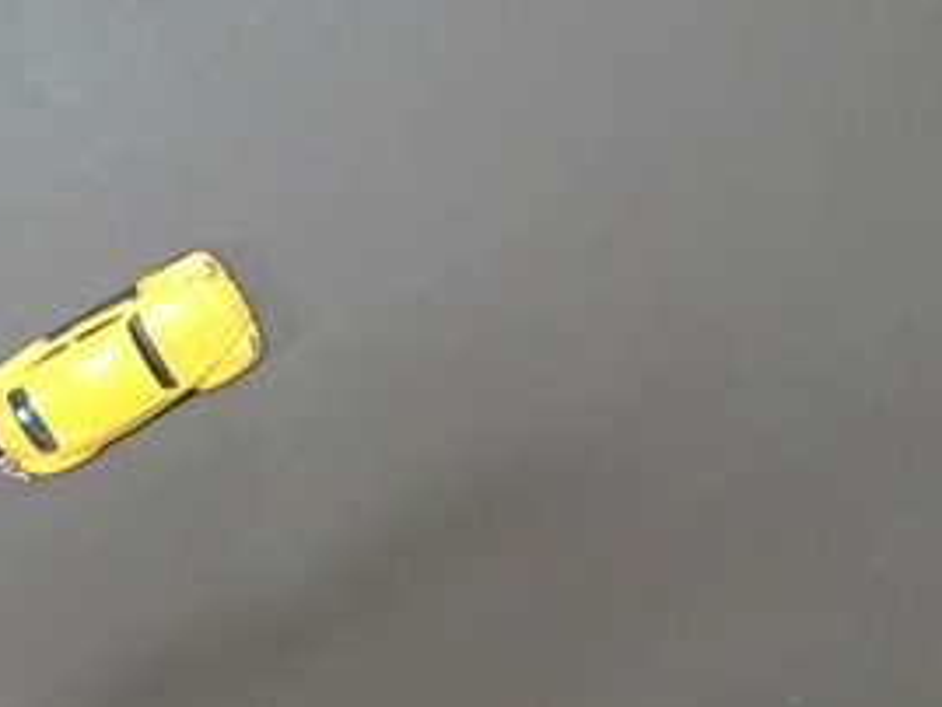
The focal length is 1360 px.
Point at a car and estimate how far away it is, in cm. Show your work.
Position in the image: (92, 383)
Endpoints: (82, 316), (144, 426)
Size in the image = sqrt((144 - 82)^2 + (426 - 316)^2) = 126 px
Actual size ≈ 4.6 cm
Depth = focal length * actual size / size in the image = 1360 * 4.6 / 126 = 49.7 cm
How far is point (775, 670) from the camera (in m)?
0.56
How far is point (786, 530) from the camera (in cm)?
54.7
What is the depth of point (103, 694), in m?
0.54
